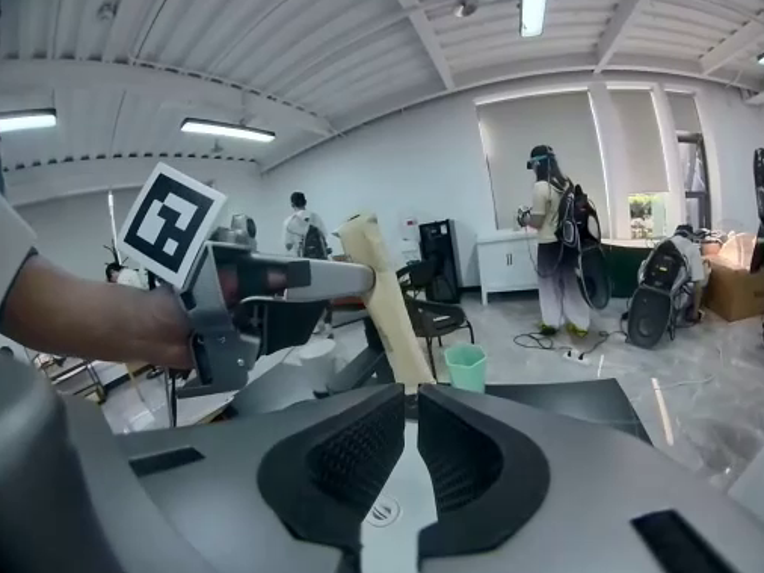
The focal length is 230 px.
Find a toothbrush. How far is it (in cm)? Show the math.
Position in the image: (381, 303)
Endpoints: (366, 309), (402, 296)
Span in the image = √((402 − 366)² + (309 − 296)²) = 38 px
Actual span ≈ 3.5 cm
Distance from the camera = focal length × actual span ÷ span in the image = 230 × 3.5 ÷ 38 = 21.2 cm
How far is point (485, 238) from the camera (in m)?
2.47
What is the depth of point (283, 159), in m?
3.36
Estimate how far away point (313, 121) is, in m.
2.69
